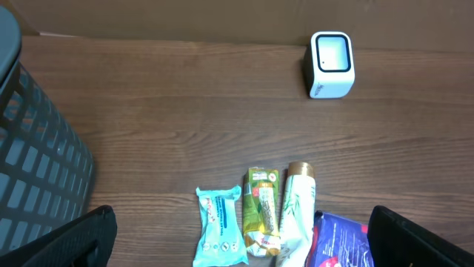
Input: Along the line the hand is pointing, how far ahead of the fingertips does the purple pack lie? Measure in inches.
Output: The purple pack: 6.8 in.
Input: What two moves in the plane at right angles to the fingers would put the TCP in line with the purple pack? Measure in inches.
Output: Roughly 5.9 in to the right and 9.2 in down.
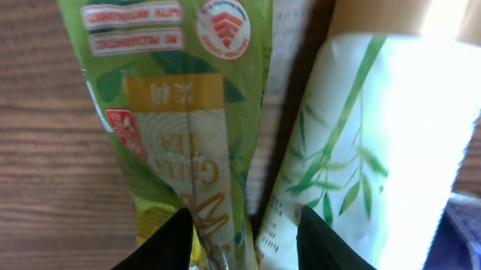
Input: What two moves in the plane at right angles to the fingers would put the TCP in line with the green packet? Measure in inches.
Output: Roughly 0.6 in to the left and 1.6 in up.
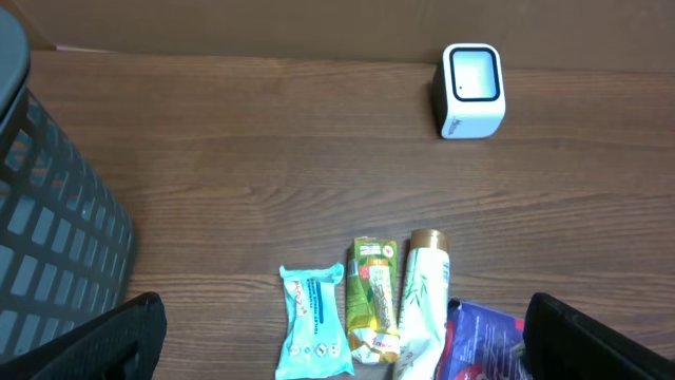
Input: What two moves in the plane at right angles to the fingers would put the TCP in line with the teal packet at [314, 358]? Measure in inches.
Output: Roughly 1.0 in to the left and 9.8 in down.
